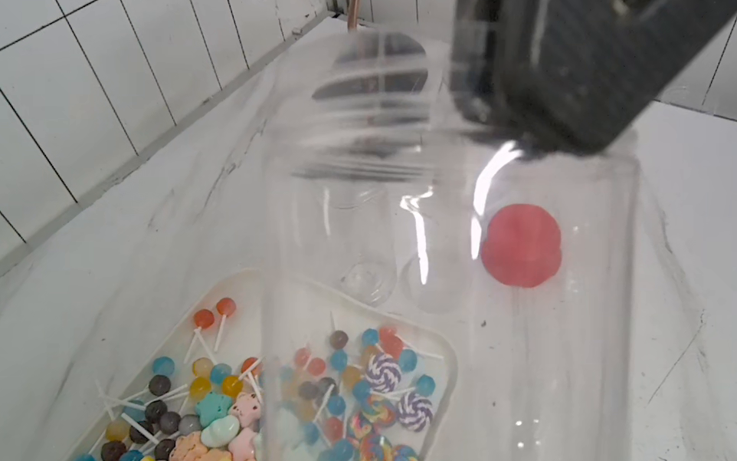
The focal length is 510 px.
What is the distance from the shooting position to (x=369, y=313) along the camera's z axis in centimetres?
6.6

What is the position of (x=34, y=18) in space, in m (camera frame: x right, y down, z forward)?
(-0.281, -0.170, 0.492)

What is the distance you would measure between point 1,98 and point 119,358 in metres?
0.242

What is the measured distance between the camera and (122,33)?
0.559 metres

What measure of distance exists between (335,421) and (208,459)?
32.1cm

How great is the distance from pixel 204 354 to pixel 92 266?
5.76 inches

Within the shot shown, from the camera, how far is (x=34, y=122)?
20.32 inches

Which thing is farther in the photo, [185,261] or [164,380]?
[185,261]

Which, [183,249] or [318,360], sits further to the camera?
[183,249]

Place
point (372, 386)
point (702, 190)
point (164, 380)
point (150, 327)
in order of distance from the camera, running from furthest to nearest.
point (702, 190)
point (150, 327)
point (164, 380)
point (372, 386)

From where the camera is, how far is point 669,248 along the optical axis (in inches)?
16.81

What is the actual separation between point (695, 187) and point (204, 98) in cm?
56.2

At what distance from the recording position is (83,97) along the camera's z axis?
54.5 centimetres

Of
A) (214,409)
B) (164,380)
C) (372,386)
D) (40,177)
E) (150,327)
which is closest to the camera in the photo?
(372,386)

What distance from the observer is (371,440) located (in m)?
0.060

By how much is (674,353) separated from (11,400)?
1.596ft

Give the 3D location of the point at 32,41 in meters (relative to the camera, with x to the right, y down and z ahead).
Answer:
(-0.286, -0.153, 0.496)

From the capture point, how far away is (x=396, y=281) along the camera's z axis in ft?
0.214

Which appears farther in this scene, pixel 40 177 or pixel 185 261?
pixel 40 177

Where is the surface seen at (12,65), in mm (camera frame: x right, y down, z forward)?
(-297, -131, 489)

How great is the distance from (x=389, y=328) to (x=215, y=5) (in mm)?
658

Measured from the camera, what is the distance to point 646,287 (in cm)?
40.5

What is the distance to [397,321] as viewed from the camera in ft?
0.215
